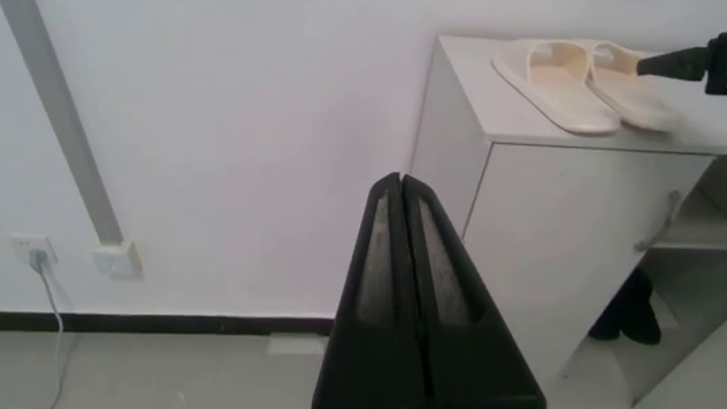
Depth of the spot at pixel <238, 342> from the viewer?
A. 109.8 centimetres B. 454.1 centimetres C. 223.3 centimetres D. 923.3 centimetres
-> A
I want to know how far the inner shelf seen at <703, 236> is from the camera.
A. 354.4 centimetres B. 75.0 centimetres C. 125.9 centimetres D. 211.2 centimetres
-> B
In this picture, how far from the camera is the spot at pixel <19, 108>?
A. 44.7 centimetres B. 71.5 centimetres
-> B
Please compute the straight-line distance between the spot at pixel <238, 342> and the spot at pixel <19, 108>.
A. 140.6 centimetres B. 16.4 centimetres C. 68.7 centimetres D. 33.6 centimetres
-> C
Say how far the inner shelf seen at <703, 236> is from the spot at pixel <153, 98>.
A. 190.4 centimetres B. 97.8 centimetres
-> B
